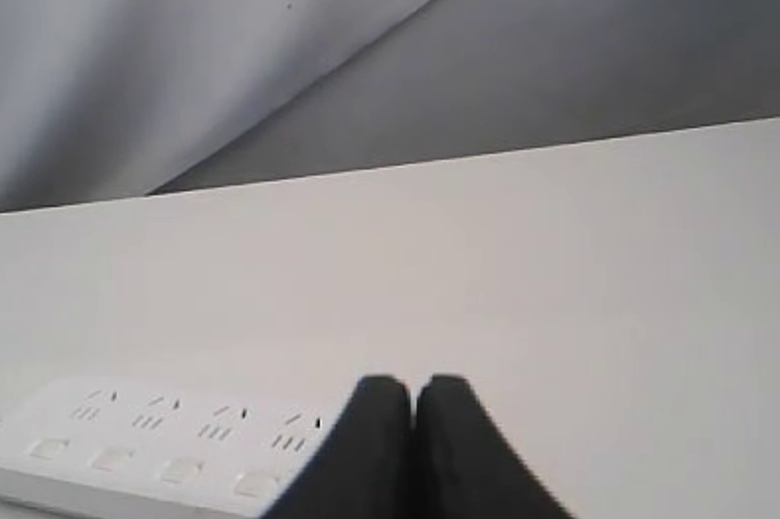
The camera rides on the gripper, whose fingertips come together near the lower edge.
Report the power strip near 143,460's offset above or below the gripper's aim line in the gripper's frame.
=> 0.179 m down
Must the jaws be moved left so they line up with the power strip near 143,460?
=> Yes
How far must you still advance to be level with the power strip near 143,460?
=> 0.274 m
